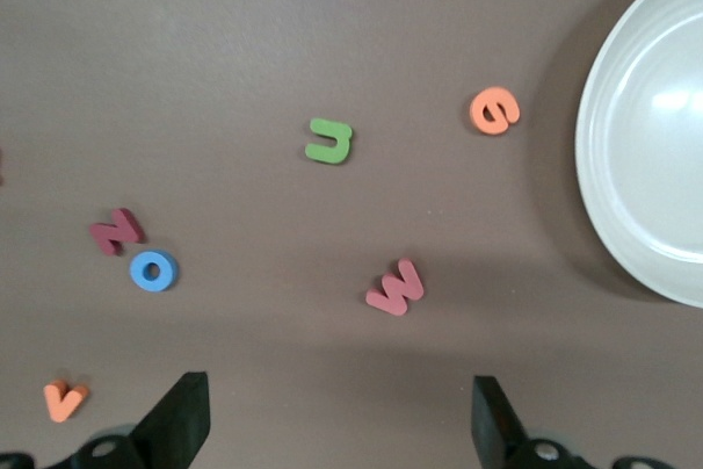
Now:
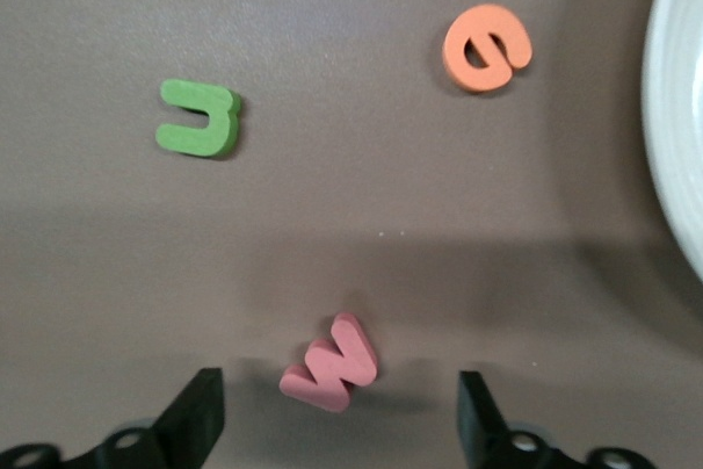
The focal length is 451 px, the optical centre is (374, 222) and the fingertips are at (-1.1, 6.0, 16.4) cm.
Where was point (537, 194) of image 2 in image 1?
[519, 192]
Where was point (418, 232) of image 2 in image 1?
[450, 212]
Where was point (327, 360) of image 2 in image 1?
[395, 284]
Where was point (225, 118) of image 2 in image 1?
[347, 143]
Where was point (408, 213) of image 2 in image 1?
[445, 200]
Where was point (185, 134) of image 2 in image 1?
[322, 150]
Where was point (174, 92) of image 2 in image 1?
[318, 126]
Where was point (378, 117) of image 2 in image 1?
[431, 145]
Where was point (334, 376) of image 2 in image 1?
[398, 294]
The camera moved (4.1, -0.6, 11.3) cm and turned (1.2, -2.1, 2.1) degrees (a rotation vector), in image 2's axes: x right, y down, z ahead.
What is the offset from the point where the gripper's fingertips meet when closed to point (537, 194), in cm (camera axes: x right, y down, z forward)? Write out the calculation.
In image 1: (519, 192)
Lens distortion: small
Corrected for the turn = (519, 192) rotated by (-1.2, 2.1, -2.1) degrees = (536, 196)
Shift in y = 196 - 194 = 2 px, too small to triangulate
Depth: about 15.2 cm
Right of the camera = (x - centre x) * depth / focal length = (537 - 374) * 15.2 / 451 = 5.5 cm
Down from the camera = (y - centre y) * depth / focal length = (194 - 222) * 15.2 / 451 = -0.9 cm
From the fingertips = (right, down, depth) - fingertips = (5.5, -0.9, 15.2) - (-1.1, 6.0, 16.4) = (6.6, -6.9, -1.2) cm
Is that point where the fingertips would close? no
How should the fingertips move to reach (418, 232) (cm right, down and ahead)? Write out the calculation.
In image 1: (450, 212)
Lens distortion: small
Corrected for the turn = (450, 212) rotated by (-1.2, 2.1, -2.1) degrees = (467, 218)
Shift in x = 467 - 418 = 49 px
Pixels from centre = 467 - 374 = 93 px
Depth = (focal length * move right - pixels from centre * move ahead) / shift = (451 * 4.1 - 93 * 11.3) / 49 = (1849.1 - 1050.9) / 49 = 798.2 / 49 = 16.3 cm
Right of the camera = (x - centre x) * depth / focal length = (418 - 374) * 16.3 / 451 = 1.6 cm
Down from the camera = (y - centre y) * depth / focal length = (232 - 222) * 16.3 / 451 = 0.4 cm
From the fingertips = (right, down, depth) - fingertips = (1.6, 0.4, 16.3) - (-1.1, 6.0, 16.4) = (2.7, -5.6, -0.1) cm
Is that point where the fingertips would close? no
